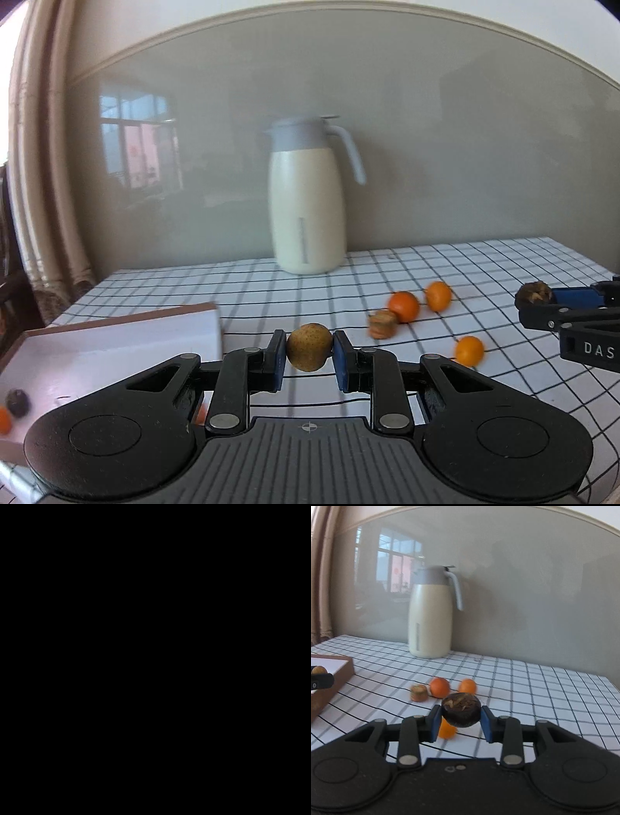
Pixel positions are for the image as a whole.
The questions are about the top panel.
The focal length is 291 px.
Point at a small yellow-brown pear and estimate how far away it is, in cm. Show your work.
Location: (309, 347)
Opposite edges: (309, 323), (309, 371)
Size in the image = 371 - 323 = 48 px
Actual size ≈ 2.5 cm
Depth = focal length × actual size / size in the image = 291 × 2.5 / 48 = 15.2 cm
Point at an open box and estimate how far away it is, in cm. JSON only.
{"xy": [116, 349], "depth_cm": 31.9}
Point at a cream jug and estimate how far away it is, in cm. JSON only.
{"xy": [308, 202], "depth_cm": 46.4}
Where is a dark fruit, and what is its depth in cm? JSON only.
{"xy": [534, 293], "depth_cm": 17.1}
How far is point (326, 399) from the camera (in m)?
0.250
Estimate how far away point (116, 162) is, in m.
0.549
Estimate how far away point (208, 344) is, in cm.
33.2
